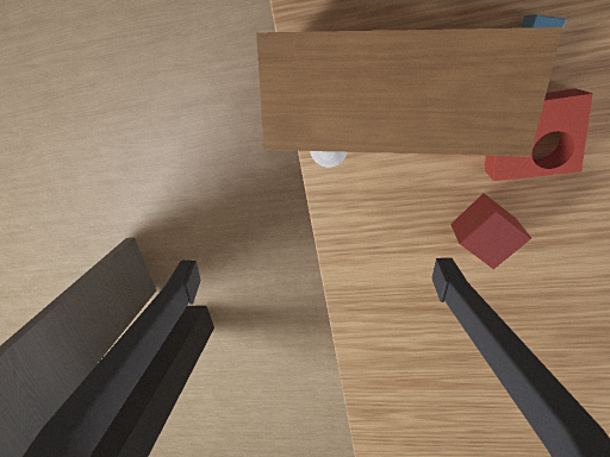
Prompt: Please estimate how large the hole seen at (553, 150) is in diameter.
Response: 3.9 centimeters

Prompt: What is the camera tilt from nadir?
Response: 28 degrees

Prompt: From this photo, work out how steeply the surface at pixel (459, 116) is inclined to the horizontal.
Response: 0 degrees

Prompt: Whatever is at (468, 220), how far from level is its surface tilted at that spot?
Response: 90 degrees

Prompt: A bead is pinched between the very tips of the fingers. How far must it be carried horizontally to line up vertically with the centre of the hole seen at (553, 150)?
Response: 20.9 centimeters

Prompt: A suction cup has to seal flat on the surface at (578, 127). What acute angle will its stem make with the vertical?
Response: 0 degrees

